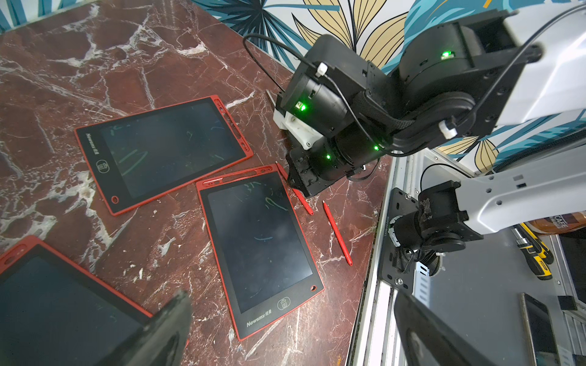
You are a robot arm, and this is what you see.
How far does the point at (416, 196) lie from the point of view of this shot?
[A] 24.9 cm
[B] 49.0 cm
B
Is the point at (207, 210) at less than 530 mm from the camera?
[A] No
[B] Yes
B
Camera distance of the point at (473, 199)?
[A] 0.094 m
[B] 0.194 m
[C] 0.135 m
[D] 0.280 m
D
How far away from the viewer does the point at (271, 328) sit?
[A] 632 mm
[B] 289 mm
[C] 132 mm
B
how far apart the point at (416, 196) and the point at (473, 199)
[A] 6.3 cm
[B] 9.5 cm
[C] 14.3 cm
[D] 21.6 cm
D
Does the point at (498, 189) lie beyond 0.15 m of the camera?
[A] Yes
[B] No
A
